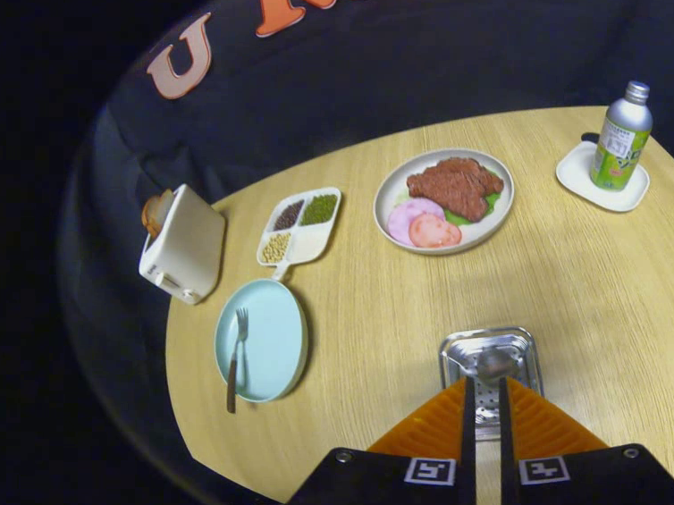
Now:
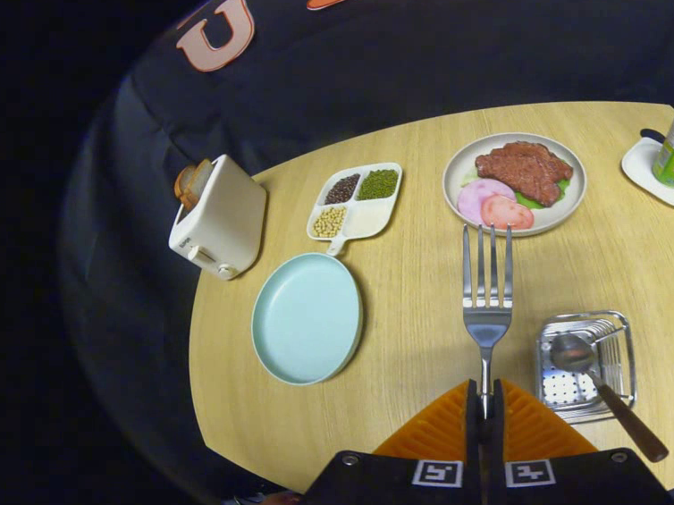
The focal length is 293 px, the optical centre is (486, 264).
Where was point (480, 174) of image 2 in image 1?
[411, 194]
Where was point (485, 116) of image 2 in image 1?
[425, 134]
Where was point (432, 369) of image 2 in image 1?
[368, 386]
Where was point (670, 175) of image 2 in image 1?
[607, 178]
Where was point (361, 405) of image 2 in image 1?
[309, 419]
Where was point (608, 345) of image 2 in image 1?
[534, 359]
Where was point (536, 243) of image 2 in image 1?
[464, 259]
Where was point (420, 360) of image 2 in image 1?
[357, 378]
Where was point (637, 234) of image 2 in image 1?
[570, 243]
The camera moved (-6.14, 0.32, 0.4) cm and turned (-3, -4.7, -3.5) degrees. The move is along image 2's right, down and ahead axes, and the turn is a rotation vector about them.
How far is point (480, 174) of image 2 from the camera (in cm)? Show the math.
Same point in image 1: (411, 194)
Lens distortion: too large to triangulate
Depth ≈ 41.1 cm
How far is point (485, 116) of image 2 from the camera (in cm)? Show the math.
Same point in image 1: (425, 134)
Lens distortion: too large to triangulate
Depth ≈ 52.7 cm
